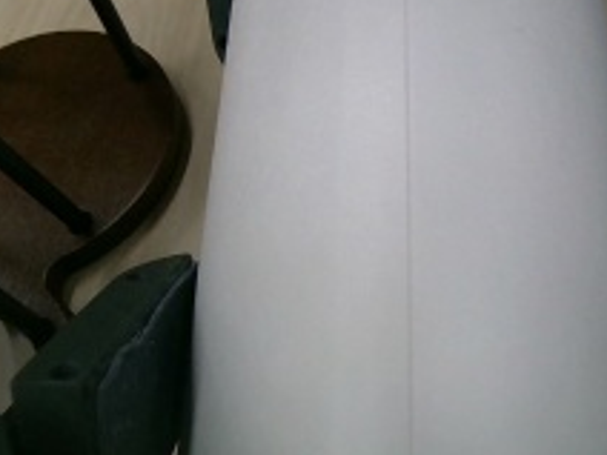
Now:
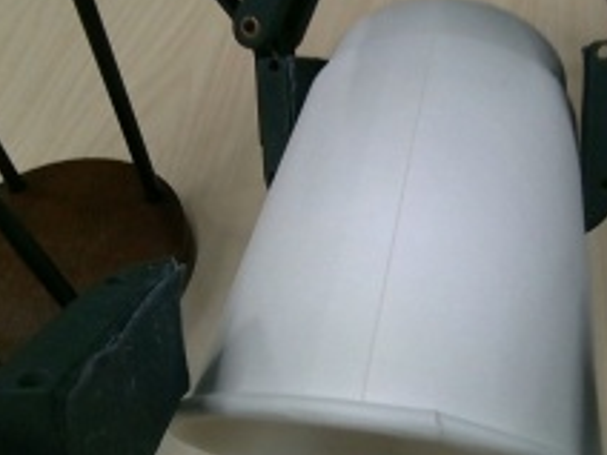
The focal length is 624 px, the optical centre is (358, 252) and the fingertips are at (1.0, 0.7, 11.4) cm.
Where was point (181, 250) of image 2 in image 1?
[175, 134]
